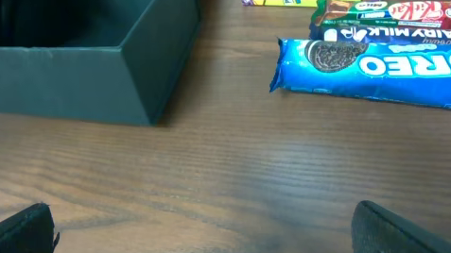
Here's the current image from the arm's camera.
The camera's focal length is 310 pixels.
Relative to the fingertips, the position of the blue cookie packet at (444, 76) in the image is higher.
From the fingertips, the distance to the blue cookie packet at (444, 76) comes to 21.7 centimeters.
